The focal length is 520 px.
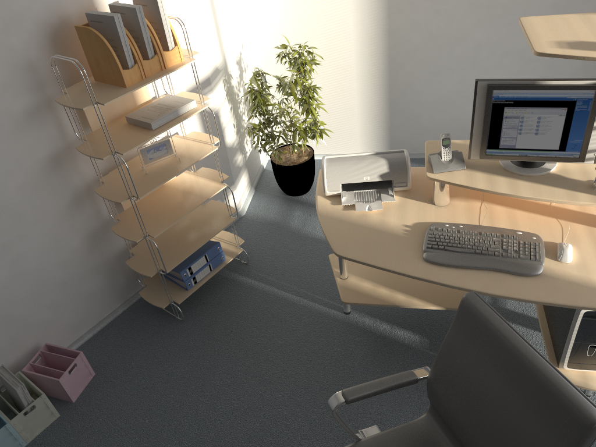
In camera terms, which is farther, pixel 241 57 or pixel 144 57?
pixel 241 57

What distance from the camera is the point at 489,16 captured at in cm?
343

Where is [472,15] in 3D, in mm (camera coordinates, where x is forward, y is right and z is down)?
(3448, 1165, -1390)

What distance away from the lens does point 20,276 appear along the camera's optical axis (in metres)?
2.60

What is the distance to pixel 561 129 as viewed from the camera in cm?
214

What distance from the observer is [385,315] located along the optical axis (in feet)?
9.52

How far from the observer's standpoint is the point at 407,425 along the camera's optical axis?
72.2 inches

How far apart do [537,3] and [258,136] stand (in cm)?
202

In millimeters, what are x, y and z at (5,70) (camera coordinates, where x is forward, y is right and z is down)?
(2261, -1281, -669)

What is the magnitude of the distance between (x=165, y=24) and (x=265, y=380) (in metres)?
1.81

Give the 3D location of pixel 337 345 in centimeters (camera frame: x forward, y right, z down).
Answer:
(277, 21, 66)

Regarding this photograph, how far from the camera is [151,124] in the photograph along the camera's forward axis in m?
2.51

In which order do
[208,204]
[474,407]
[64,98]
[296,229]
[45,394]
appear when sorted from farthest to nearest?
[296,229] > [208,204] > [45,394] > [64,98] > [474,407]

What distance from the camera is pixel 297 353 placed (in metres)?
2.77

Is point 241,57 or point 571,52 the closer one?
point 571,52

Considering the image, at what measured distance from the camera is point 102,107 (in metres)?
2.61

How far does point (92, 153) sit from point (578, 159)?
217 centimetres

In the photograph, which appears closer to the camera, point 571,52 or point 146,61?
point 571,52

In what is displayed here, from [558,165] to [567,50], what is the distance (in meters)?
0.62

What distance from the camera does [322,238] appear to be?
350 centimetres

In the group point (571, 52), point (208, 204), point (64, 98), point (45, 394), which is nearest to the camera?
point (571, 52)

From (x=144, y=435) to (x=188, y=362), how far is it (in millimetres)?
437

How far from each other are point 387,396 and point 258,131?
2046 mm
